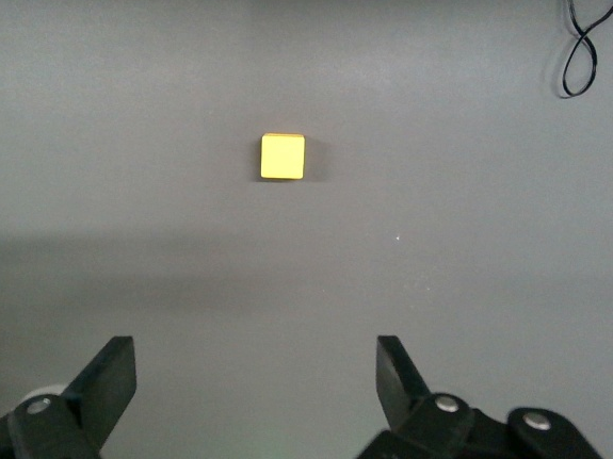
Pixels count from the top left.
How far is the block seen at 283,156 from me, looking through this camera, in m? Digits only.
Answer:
0.496
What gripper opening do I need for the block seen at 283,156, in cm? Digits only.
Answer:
5.6
